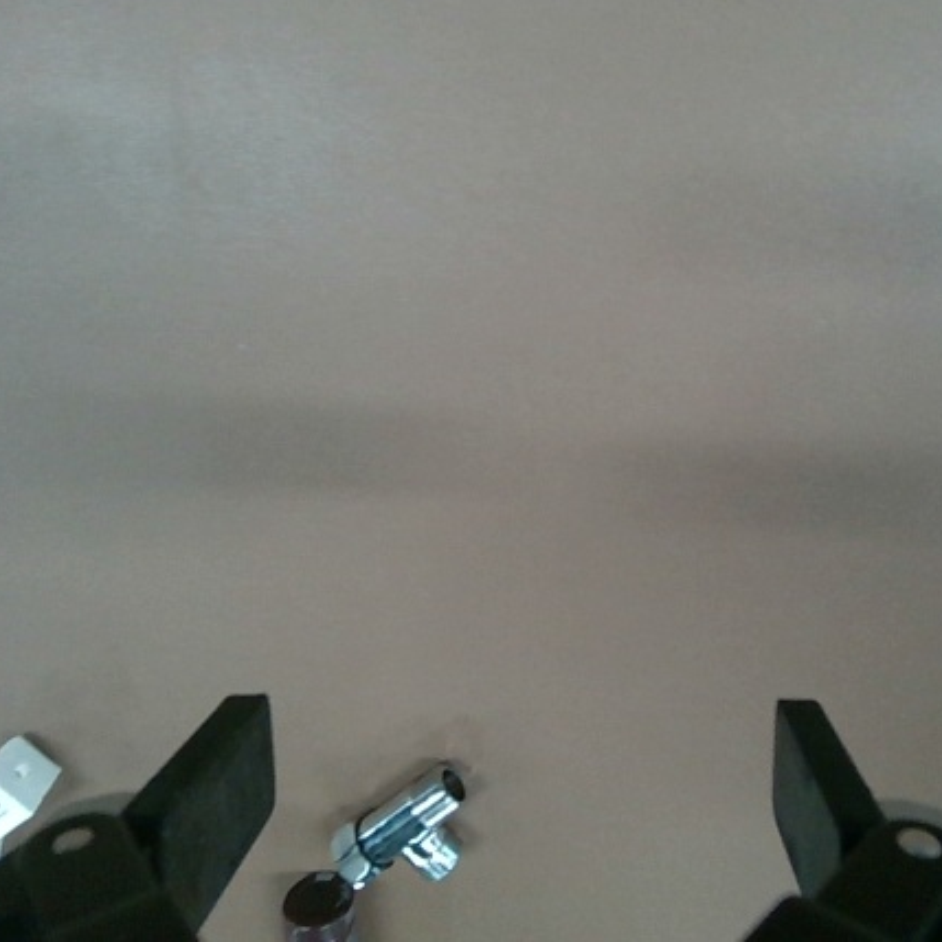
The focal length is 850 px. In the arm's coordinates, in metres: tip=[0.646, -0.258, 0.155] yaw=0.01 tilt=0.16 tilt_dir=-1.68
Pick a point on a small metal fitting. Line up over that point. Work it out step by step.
Small metal fitting: pixel (405, 822)
Going straight down, the gripper lands at: (556, 483)
Error right in the image ≈ -0.064 m
Error up in the image ≈ -0.140 m
Image right, in the arm's axes = (cos(yaw), sin(yaw)) = (cos(0.01), sin(0.01)) = (1.000, 0.010)
Image up, in the arm's axes = (-sin(yaw), cos(yaw)) = (-0.010, 1.000)
Move = error right × image right + error up × image up = -0.064 × (1.000, 0.010) + (-0.140) × (-0.010, 1.000) = (-0.063, -0.141) m
Goal = tip + move = (0.646, -0.258) + (-0.063, -0.141) = (0.583, -0.399) m
Distance to move = √((-0.063)² + (-0.141)²) = 0.154 m
Lined up already (within 0.02 m)? 0.154 ≥ 0.02, so no
